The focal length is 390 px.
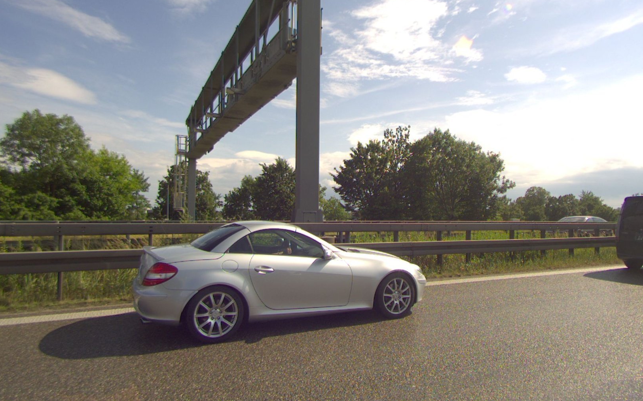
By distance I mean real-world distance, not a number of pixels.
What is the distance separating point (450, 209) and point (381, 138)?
1040 centimetres

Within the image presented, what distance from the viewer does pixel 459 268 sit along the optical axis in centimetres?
924

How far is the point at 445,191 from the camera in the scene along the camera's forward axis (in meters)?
47.5

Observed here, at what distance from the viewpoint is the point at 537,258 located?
10.7 meters

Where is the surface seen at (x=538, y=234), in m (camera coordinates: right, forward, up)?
(6.43, 11.51, -0.96)

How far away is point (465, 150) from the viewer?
1532 inches

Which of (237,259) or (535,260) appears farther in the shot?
(535,260)

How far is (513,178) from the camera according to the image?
143 feet

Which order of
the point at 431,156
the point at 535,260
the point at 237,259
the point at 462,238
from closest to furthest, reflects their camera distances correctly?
1. the point at 237,259
2. the point at 462,238
3. the point at 535,260
4. the point at 431,156

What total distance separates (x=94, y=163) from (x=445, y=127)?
34488mm

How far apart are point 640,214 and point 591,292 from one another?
12.8 ft

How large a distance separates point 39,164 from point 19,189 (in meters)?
3.39

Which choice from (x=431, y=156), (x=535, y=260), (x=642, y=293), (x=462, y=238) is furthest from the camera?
(x=431, y=156)

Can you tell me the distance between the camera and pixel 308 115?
9.18m

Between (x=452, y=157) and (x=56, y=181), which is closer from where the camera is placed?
(x=56, y=181)

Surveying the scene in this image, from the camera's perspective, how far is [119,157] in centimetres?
3937

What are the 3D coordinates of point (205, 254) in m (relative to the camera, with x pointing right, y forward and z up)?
(-1.26, 4.26, -0.56)

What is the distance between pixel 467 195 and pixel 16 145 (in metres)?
41.1

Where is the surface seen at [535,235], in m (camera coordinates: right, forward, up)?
(6.58, 11.96, -1.04)

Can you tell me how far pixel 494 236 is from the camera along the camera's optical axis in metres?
11.4

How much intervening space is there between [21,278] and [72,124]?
28057 mm

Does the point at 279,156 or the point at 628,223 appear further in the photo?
the point at 279,156

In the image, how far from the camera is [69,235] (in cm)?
745
